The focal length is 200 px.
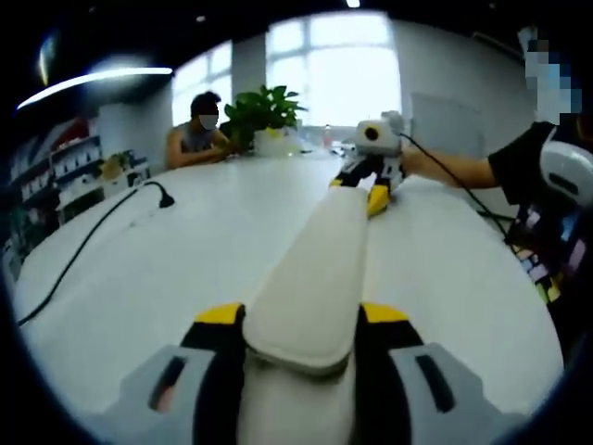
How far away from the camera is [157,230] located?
237mm

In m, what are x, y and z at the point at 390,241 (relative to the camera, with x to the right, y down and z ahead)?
(0.095, 0.023, 0.194)

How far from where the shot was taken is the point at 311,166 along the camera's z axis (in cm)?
60.2

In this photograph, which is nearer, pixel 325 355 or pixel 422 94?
pixel 325 355

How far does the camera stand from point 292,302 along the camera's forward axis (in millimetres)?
94

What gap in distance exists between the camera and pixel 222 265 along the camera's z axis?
0.168 m

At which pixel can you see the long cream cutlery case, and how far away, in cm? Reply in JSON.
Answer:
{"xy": [315, 269], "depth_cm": 11.7}

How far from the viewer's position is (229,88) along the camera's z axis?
7.800 feet

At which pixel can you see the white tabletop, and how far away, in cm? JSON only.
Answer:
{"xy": [167, 269], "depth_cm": 16.0}

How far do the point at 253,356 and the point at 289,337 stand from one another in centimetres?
3.7

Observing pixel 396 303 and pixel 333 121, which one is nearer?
pixel 396 303

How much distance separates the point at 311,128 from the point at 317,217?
241.3cm

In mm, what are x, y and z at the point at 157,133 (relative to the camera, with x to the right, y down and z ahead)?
(-3226, -1953, 3117)

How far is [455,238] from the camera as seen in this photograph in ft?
0.608

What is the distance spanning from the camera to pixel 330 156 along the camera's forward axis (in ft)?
2.679

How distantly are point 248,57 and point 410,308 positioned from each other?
3.201m

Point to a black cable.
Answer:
(78,250)

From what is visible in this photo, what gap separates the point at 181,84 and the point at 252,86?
6.054 ft

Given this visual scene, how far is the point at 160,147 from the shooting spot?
10.675ft

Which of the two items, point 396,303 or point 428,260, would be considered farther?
point 428,260
